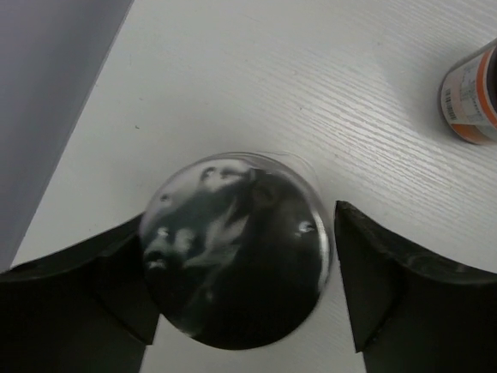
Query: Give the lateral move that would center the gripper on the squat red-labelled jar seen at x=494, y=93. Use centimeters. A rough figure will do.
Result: 11 cm right, approximately.
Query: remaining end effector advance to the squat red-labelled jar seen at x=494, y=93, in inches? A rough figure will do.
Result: Looks like 2 in.
